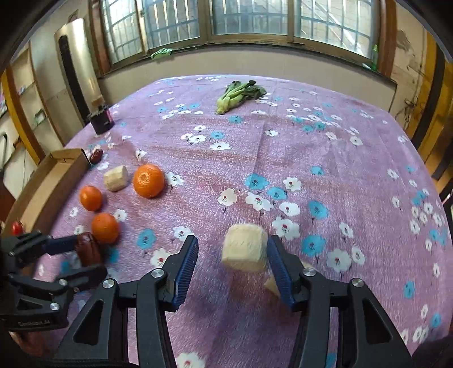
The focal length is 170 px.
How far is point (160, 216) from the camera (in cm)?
16.7
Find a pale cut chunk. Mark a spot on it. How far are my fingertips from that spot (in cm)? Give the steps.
Where the fingertips would meet: at (232, 242), depth ≈ 12.9 cm
Pale cut chunk: at (243, 248), depth ≈ 11.7 cm
Forward = object depth - fingertip depth = 11.7 - 12.9 = -1.2 cm
Right of the fingertips ≈ 0.7 cm
Down from the fingertips ≈ 0.1 cm
Straight-line distance = √(forward² + right² + down²) = √((-1.2)² + 0.7² + 0.1²) = 1.4 cm
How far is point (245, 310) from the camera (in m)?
0.11
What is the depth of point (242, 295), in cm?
11.9
